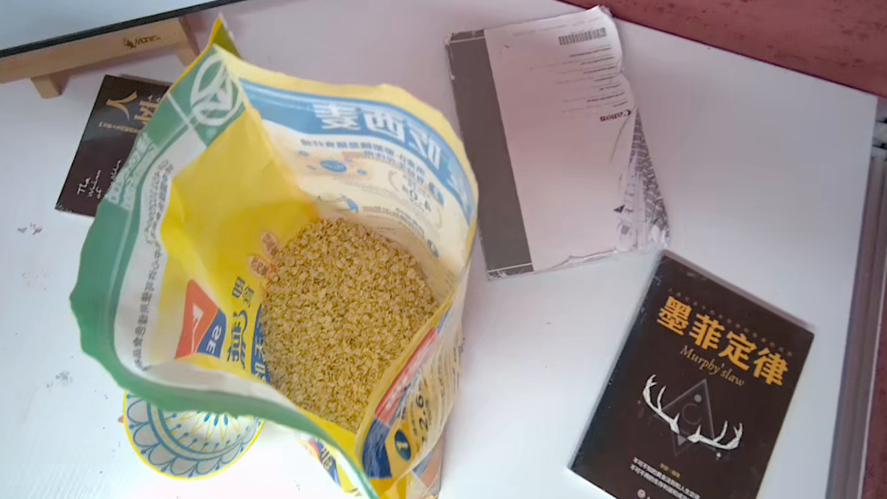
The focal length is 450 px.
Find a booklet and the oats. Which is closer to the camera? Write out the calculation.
Booklet: pixel (549, 141), depth ≈ 46.2 cm
Oats: pixel (347, 315), depth ≈ 33.8 cm
Depths: 33.8 < 46.2
Answer: oats
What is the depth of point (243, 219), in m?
0.283
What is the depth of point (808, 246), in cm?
44.7
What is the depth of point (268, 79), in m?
0.203
